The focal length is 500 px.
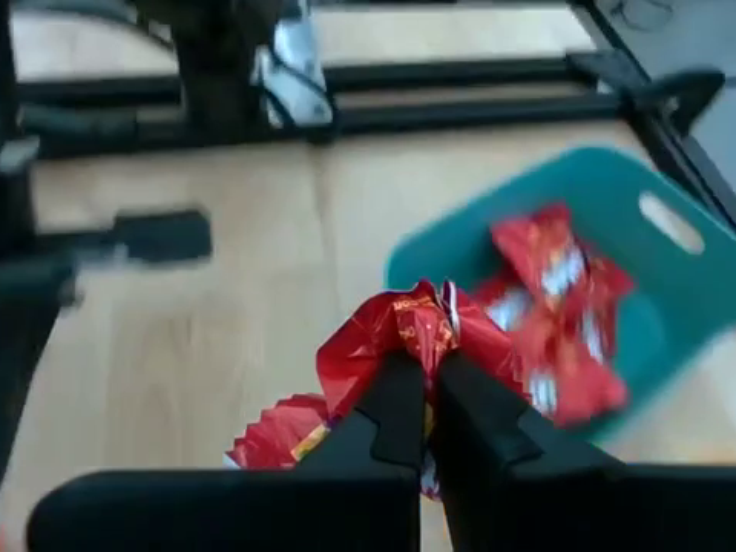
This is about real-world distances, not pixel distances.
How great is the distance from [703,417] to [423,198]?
24.2 centimetres

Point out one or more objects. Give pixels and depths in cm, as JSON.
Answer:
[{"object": "crinkly red wrapper", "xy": [408, 345], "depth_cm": 10.1}]

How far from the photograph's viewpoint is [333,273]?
34.7 cm

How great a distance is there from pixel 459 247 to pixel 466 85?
0.727ft

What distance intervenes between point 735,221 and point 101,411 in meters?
0.465

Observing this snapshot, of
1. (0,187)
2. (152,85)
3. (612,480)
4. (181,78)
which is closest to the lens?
(612,480)

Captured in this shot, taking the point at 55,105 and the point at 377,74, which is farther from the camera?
the point at 377,74

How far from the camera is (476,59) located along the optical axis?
46.4 cm

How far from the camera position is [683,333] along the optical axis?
0.320 metres

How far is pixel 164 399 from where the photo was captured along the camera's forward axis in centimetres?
29.0

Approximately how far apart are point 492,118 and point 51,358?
0.376 metres

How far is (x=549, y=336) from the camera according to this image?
295 mm

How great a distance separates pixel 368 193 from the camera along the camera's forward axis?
15.28 inches

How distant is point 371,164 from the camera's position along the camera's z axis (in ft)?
1.329

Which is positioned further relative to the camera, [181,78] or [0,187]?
[181,78]

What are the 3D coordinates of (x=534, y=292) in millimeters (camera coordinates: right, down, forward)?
(100, 10, 300)

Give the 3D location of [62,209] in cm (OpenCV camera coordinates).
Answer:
(-21.5, -4.7, 35.1)

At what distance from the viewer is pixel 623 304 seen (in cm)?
34.9
